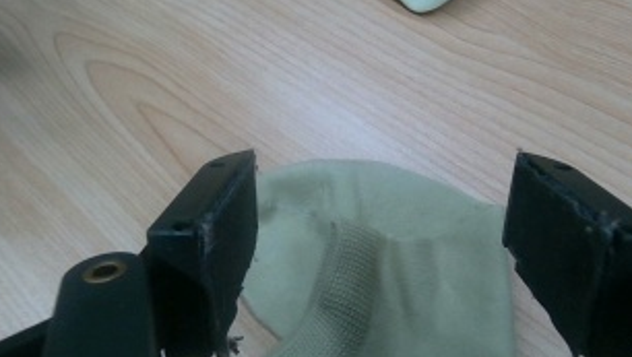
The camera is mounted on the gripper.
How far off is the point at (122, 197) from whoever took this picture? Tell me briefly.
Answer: Maybe 7.1 inches.
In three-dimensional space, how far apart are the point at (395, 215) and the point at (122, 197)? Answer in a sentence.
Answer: I get 4.2 inches.
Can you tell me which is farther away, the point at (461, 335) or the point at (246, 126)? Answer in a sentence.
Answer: The point at (246, 126) sits farther back.
